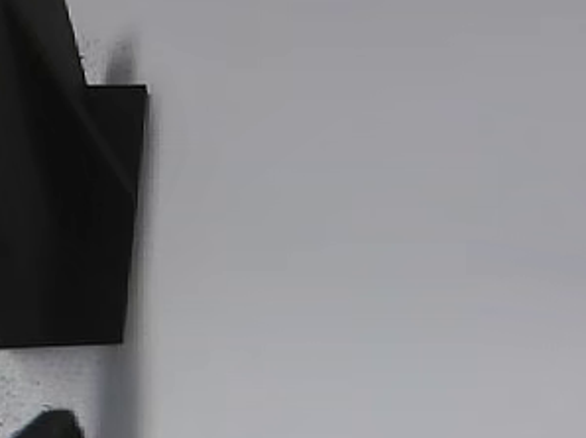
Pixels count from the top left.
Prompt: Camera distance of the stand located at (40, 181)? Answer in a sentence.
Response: From the lens, the stand located at (40, 181) is about 39.3 cm away.

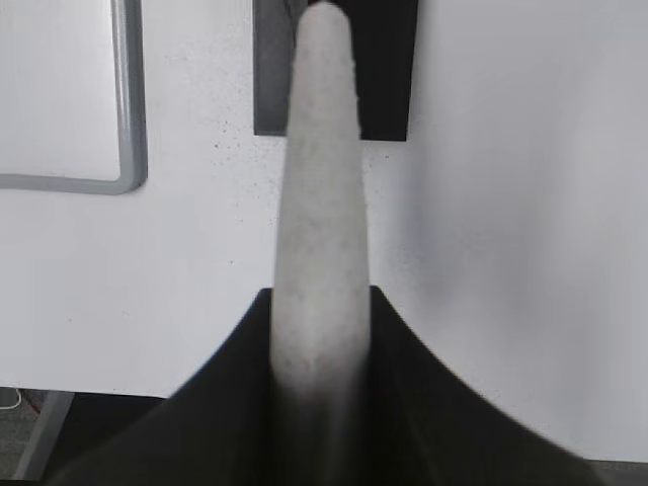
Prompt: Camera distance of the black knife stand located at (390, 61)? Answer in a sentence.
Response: From the lens, the black knife stand located at (390, 61) is about 23.9 cm away.

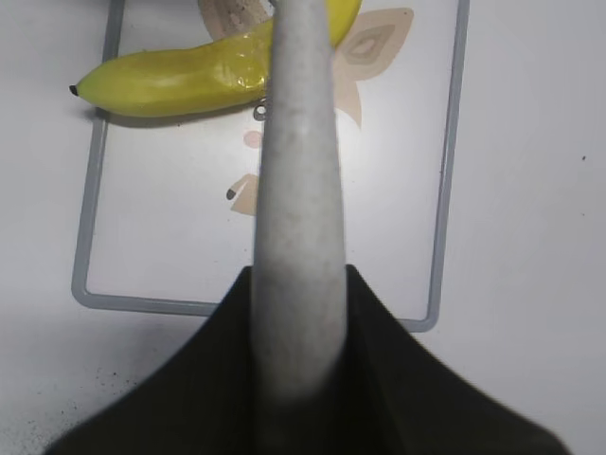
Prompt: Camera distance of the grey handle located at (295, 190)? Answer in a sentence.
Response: From the lens, the grey handle located at (295, 190) is about 9.4 cm away.

